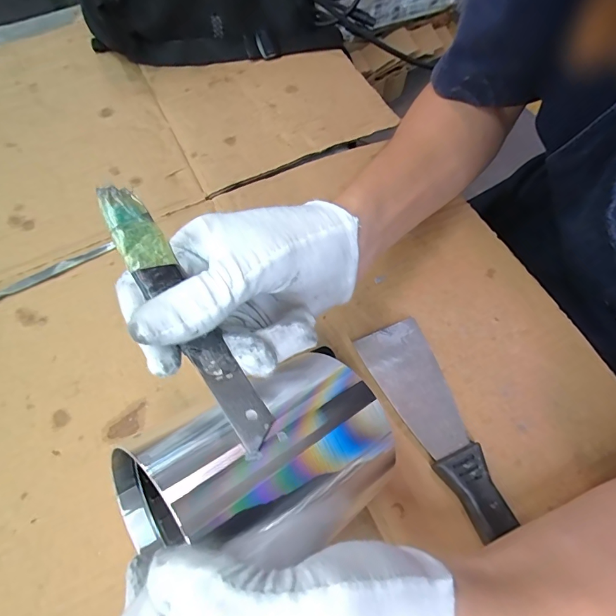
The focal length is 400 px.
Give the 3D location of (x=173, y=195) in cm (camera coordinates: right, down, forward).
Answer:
(-11.9, -9.9, 35.6)

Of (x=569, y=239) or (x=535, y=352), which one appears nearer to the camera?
(x=535, y=352)

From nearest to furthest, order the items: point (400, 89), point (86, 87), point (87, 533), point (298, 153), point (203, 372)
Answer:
point (203, 372)
point (87, 533)
point (298, 153)
point (86, 87)
point (400, 89)

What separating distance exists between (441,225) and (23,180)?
14.75 inches

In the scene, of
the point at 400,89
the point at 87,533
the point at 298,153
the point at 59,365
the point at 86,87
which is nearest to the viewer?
the point at 87,533

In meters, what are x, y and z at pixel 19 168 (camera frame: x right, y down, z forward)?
(-0.267, -0.130, 0.374)

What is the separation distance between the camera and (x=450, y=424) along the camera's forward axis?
261 mm

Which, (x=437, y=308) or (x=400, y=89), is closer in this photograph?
(x=437, y=308)

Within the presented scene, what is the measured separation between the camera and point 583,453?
10.37 inches

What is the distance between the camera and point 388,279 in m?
0.314

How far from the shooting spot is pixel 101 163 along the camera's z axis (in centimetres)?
37.2

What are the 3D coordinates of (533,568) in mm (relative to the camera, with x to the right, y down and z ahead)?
(98, 113, 175)

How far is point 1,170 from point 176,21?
0.230 metres

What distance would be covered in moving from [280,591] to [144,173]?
1.166 ft

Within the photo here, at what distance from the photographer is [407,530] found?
0.785 feet

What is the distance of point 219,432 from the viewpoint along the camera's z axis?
0.173m

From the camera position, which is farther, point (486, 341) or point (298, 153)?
point (298, 153)

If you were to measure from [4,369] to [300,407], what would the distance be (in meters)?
0.230

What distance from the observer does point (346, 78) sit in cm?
42.6

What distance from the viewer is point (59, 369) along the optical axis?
288 millimetres

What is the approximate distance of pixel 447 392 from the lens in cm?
27.0

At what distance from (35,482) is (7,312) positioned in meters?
0.132

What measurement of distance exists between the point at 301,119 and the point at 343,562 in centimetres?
37.4
